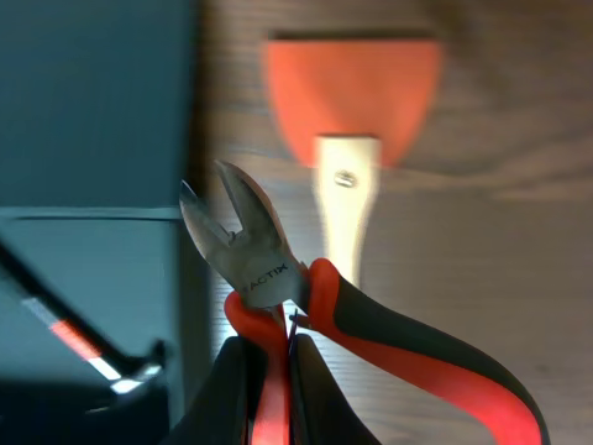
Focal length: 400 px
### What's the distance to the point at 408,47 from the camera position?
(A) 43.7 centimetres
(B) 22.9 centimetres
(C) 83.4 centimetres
B

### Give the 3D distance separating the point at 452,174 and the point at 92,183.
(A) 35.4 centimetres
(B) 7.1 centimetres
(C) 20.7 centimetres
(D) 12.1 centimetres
C

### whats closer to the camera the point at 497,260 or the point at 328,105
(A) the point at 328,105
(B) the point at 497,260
A

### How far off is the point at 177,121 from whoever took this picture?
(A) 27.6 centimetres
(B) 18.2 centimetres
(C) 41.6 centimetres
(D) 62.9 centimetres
B

